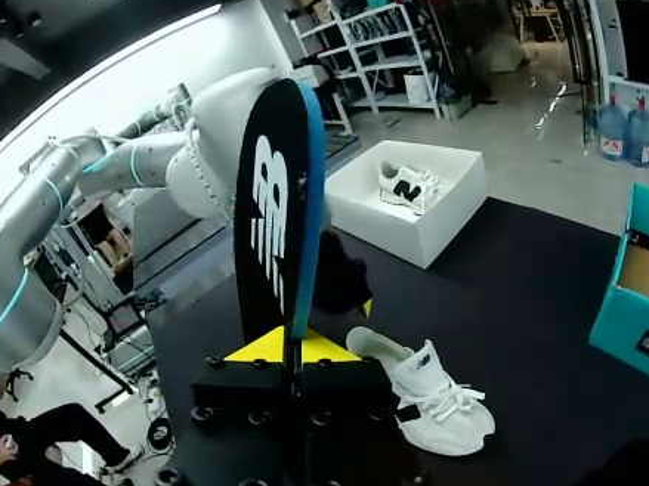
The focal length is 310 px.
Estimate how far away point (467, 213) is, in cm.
69.3
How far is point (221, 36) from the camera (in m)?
4.260
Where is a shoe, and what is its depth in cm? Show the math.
Pixel: (408, 186)
Edges: (402, 204), (412, 168)
Apparent size = sqrt((412 - 402)^2 + (204 - 168)^2) = 37 px
Real size: about 10.7 cm
Distance = focal length * real size / apparent size = 310 * 10.7 / 37 = 89.6 cm
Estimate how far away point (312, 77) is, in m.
3.480
